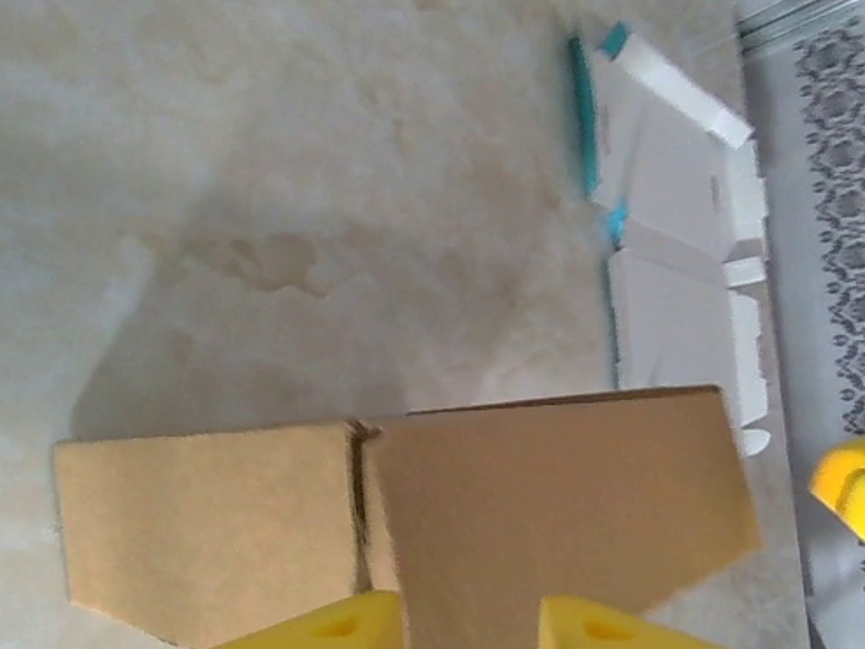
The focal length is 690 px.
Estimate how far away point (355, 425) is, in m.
0.118
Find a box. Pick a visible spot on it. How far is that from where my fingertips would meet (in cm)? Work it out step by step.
Where the fingertips would meet: pixel (471, 627), depth ≈ 9.4 cm
Box: pixel (607, 497), depth ≈ 16.6 cm
Forward = object depth − fingertip depth = 16.6 − 9.4 = 7.2 cm
Right of the fingertips ≈ 3.3 cm
Down from the fingertips ≈ -0.5 cm
Total distance = √(forward² + right² + down²) = √(7.2² + 3.3² + (-0.5)²) = 7.9 cm
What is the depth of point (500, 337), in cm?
38.8
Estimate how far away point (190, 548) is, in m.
0.160
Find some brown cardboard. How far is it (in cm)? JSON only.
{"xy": [206, 537], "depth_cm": 15.4}
